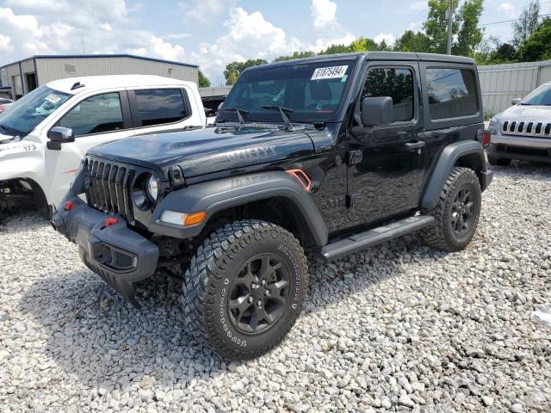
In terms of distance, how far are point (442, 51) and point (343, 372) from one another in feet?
156

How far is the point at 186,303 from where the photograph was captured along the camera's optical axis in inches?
107

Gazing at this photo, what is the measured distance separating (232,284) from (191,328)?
0.35 metres

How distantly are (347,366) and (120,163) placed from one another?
194 centimetres

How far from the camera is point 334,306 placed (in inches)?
142

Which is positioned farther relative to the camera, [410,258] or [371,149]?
[410,258]

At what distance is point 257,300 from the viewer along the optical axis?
9.55ft

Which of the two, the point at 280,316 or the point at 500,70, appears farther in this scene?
the point at 500,70

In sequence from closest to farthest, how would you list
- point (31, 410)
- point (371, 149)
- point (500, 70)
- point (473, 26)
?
point (31, 410) → point (371, 149) → point (500, 70) → point (473, 26)

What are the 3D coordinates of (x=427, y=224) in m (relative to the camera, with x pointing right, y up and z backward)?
(1.37, -0.16, -4.14)

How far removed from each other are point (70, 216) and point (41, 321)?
86cm

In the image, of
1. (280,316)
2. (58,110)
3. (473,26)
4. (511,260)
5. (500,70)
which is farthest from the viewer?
(473,26)

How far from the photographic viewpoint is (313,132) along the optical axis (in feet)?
10.9

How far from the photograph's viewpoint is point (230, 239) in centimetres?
273

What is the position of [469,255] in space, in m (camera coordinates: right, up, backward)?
(1.93, -0.48, -4.56)

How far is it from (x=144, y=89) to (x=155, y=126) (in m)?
0.53

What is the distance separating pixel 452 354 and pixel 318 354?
0.86 m

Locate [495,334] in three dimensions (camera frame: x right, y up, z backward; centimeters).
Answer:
(152, -88, -318)

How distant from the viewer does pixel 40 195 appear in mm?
5555

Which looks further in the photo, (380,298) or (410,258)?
(410,258)

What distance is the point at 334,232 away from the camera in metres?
3.55

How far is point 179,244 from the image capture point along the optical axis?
305cm

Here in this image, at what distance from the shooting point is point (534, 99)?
912 centimetres
